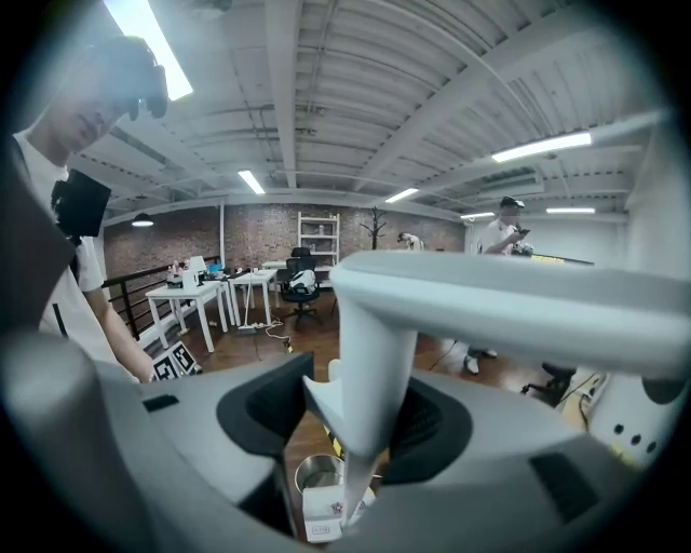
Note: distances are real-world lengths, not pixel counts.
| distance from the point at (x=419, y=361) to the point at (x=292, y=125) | 3.10m |
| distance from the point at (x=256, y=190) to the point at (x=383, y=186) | 3.23m |
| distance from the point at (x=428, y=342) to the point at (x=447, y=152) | 3.24m |
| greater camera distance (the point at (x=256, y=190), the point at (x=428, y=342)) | the point at (x=256, y=190) |
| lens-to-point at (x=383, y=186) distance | 4.11m |
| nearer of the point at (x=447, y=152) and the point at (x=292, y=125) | the point at (x=292, y=125) |
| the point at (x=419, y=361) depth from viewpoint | 1.58m |
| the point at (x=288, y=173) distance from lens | 2.77m |
